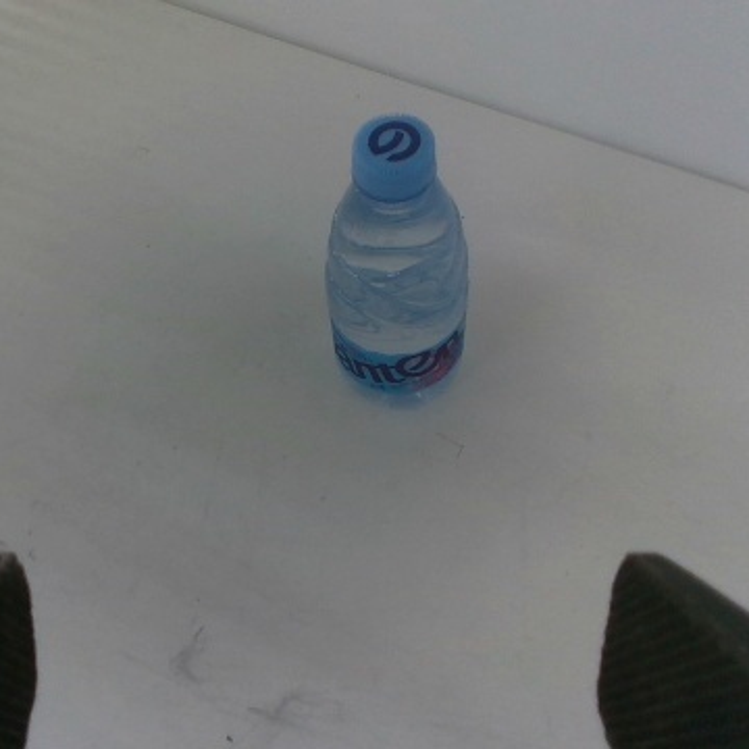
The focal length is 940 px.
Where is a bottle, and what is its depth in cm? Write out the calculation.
Pixel: (398, 259)
Opposite edges: (327, 257), (467, 257)
Size in pixels = 467 - 327 = 140 px
Actual size ~ 6.1 cm
Distance = focal length * actual size / size in pixels = 940 * 6.1 / 140 = 41.0 cm
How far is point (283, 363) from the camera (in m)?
0.499
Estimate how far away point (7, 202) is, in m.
0.574
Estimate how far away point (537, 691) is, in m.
0.404
